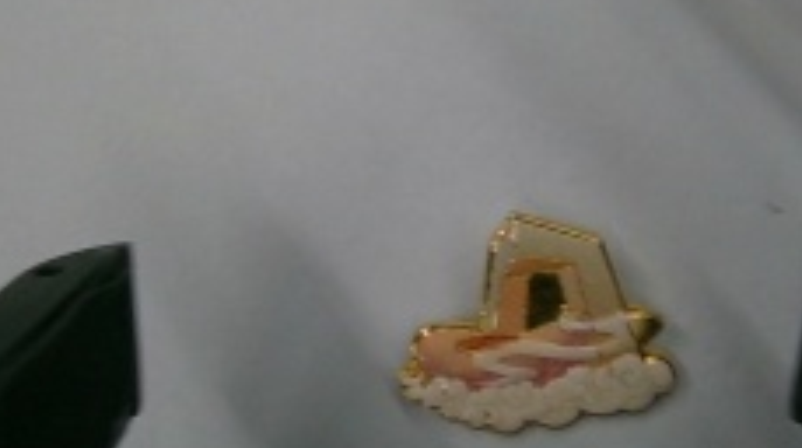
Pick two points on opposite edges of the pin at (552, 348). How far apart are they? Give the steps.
Real size: about 3.0 cm
Edges: (491, 430), (611, 271)
Size in the image = sqrt((611 - 491)^2 + (430 - 271)^2) = 199 px
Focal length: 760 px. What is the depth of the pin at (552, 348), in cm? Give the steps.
Distance = focal length * real size / size in the image = 760 * 3.0 / 199 = 11.5 cm
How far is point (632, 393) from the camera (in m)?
0.113
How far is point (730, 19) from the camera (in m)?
0.124
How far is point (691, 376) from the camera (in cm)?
11.3
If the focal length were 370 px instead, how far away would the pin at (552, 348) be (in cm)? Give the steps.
Distance = focal length * real size / size in the image = 370 * 3.0 / 199 = 5.6 cm
